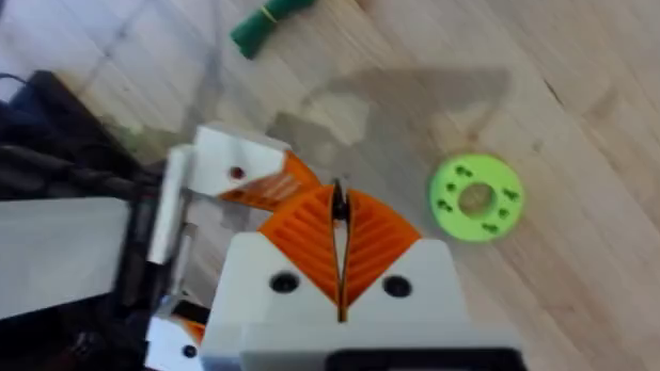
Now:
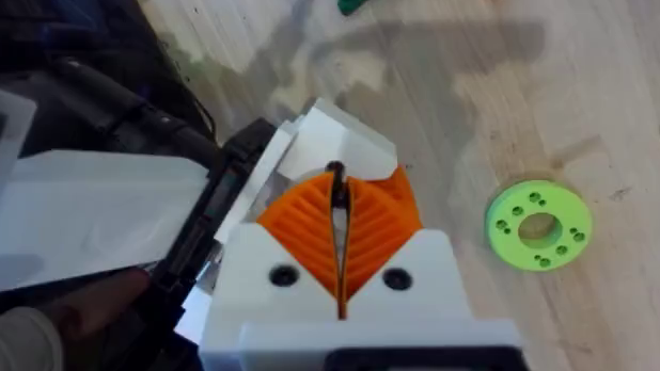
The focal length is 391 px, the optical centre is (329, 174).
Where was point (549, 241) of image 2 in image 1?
[489, 208]
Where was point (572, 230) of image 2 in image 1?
[506, 192]
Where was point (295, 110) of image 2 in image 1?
hidden
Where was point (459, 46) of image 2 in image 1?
[353, 59]
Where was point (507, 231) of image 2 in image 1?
[449, 209]
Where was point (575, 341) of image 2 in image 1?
[553, 300]
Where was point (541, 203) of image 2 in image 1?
[468, 174]
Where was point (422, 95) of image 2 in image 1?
[336, 108]
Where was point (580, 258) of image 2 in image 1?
[524, 216]
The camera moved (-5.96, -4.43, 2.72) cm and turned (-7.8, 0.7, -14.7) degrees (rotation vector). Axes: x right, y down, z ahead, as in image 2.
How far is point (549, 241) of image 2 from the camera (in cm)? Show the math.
Match in image 1: (489, 208)
Lens distortion: small
Without the rotation = (489, 208) rotated by (7.8, -0.7, 14.7) degrees = (475, 194)
Shift in x = 475 - 549 = -74 px
Pixels from centre = 475 - 329 = 146 px
Depth = (focal length × move right - pixels from centre × move ahead) / shift = (391 × (-5.96) - 146 × 2.72) / (-74) = (-2330.36 - 397.12) / (-74) = -2727.48 / (-74) = 36.9 cm
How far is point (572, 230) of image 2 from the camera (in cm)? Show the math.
Match in image 1: (506, 192)
Lens distortion: small
Without the rotation = (506, 192) rotated by (7.8, -0.7, 14.7) degrees = (496, 183)
Shift in x = 496 - 572 = -76 px
Pixels from centre = 496 - 329 = 167 px
Depth = (focal length × move right - pixels from centre × move ahead) / shift = (391 × (-5.96) - 167 × 2.72) / (-76) = (-2330.36 - 454.24) / (-76) = -2784.6 / (-76) = 36.6 cm
